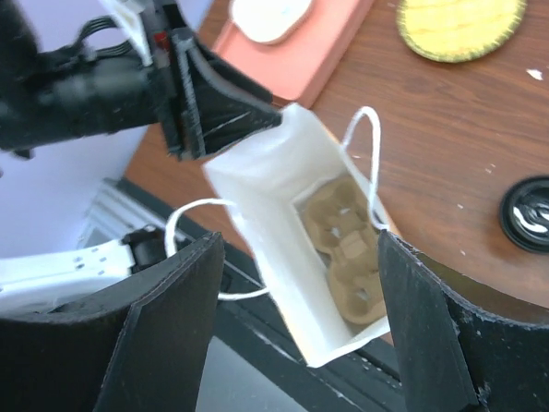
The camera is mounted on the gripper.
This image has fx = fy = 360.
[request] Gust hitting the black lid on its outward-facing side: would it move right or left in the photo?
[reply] left
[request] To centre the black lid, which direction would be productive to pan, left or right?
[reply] right
